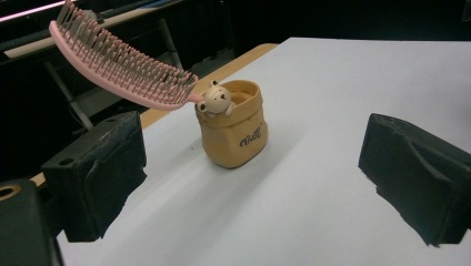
Query: Please, the length of the tan pot in cm?
Result: 10.6 cm.
Query: Looking at the picture, what's the actual width of the tan pot in cm?
Result: 7.4 cm.
Query: Quick one: the tan pot or the pink hairbrush, which is farther out from the camera?
Result: The tan pot.
